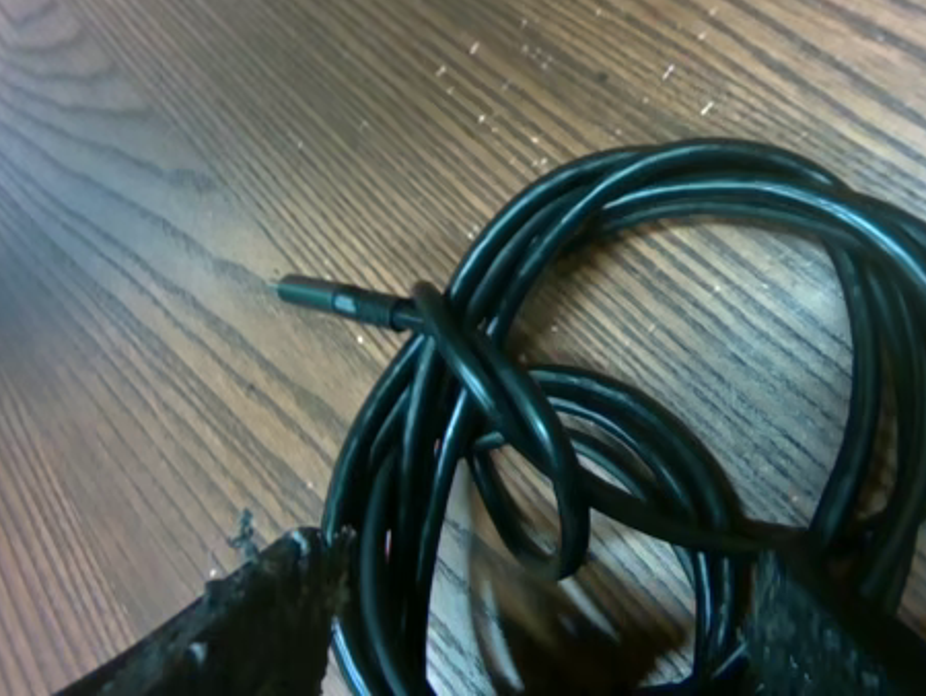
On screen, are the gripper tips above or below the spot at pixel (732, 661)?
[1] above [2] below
[1] above
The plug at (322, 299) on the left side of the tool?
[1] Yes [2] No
[1] Yes
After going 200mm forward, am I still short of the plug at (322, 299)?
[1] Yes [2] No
[2] No
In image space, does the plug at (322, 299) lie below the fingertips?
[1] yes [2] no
[2] no
